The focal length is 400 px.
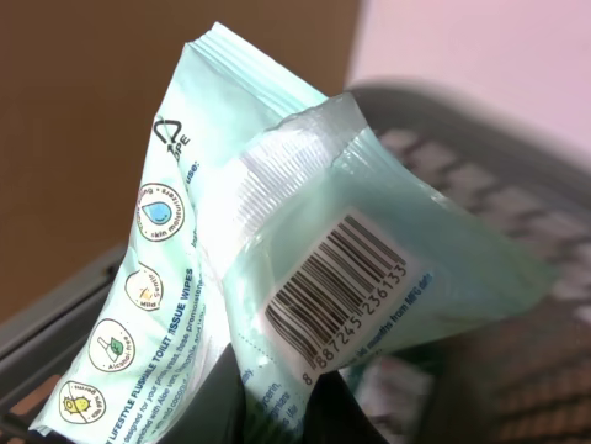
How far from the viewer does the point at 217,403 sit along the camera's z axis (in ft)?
0.212

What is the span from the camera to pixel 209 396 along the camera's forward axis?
67 mm

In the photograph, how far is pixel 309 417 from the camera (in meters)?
0.062

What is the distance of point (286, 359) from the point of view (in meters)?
0.079
